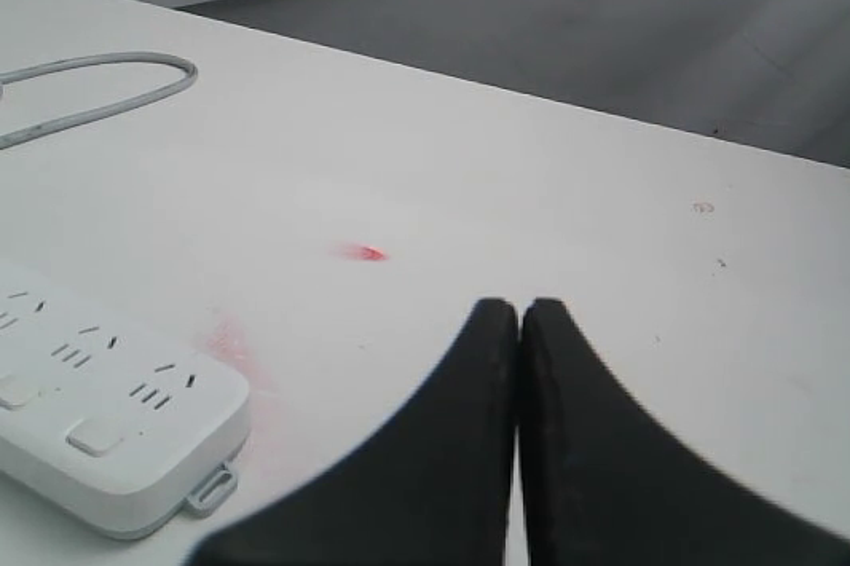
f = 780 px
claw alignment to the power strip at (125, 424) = Left by 0.13 metres / down by 0.10 metres.
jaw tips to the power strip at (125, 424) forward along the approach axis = 0.13 metres.
